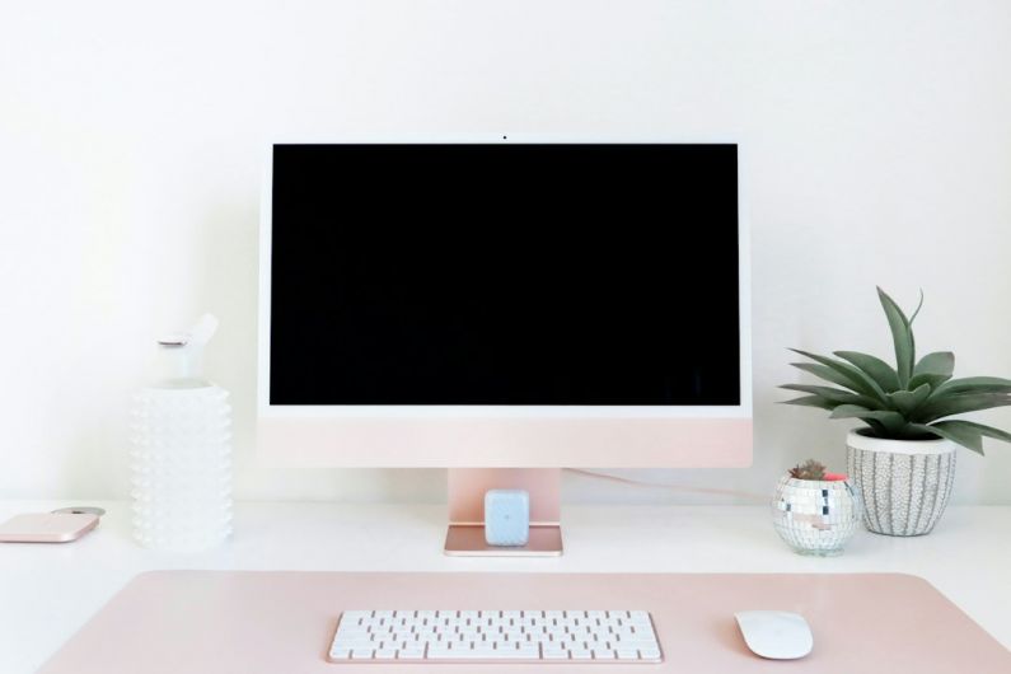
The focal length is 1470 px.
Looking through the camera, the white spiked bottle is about 158 centimeters away.
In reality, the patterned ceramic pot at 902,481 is 13 centimeters wide.
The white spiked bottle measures 10 centimeters across.
